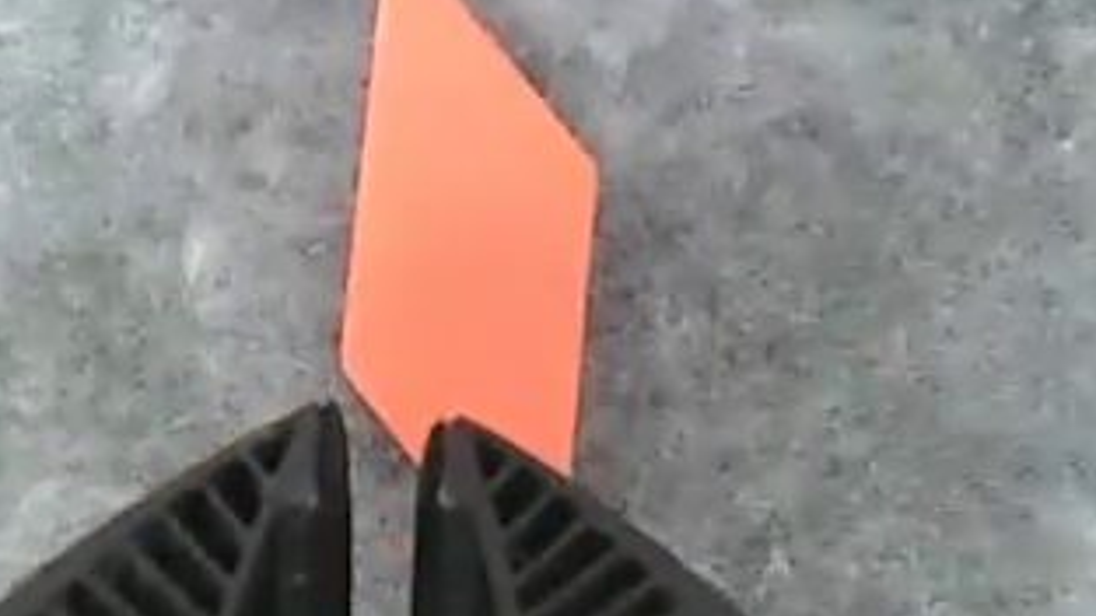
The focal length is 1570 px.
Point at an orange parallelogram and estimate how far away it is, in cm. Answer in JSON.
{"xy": [474, 208], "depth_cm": 16.7}
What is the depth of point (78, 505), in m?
0.167
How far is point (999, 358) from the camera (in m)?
0.181
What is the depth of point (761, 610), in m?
0.174
